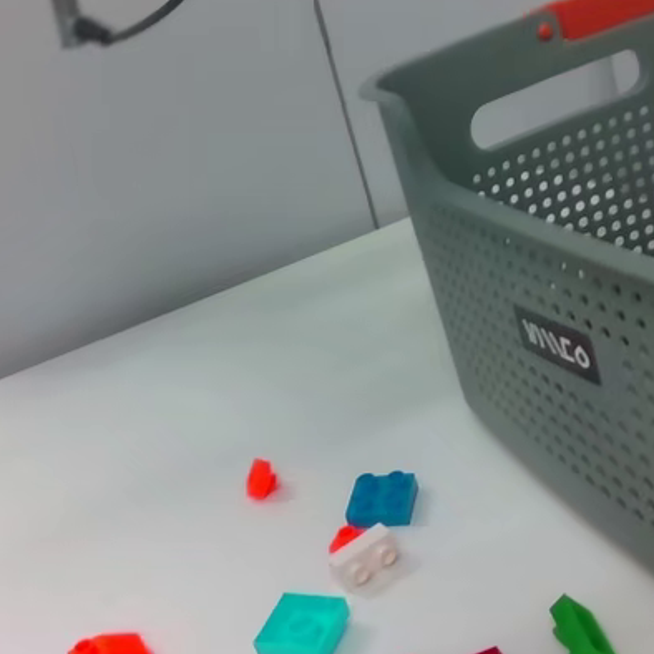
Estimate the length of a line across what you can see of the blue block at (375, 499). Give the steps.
Actual size ≈ 3.2 cm
Edge pixels: (351, 501), (416, 497)
Size in pixels = sqrt((416 - 351)^2 + (501 - 497)^2) = 65 px
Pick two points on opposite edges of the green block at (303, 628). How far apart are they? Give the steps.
Actual size ≈ 3.5 cm
Edge pixels: (265, 623), (343, 635)
Size in pixels = sqrt((343 - 265)^2 + (635 - 623)^2) = 79 px
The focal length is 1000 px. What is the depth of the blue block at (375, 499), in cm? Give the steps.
Distance from the camera = focal length * actual size / size in pixels = 1000 * 3.2 / 65 = 49.2 cm
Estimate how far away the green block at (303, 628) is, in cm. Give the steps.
Distance from the camera = focal length * actual size / size in pixels = 1000 * 3.5 / 79 = 44.3 cm
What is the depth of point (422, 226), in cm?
50.1
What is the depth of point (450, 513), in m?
0.492
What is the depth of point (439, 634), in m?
0.422
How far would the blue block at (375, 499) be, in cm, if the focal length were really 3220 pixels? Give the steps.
Distance from the camera = focal length * actual size / size in pixels = 3220 * 3.2 / 65 = 158.5 cm
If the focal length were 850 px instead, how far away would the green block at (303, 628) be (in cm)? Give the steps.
Distance from the camera = focal length * actual size / size in pixels = 850 * 3.5 / 79 = 37.7 cm
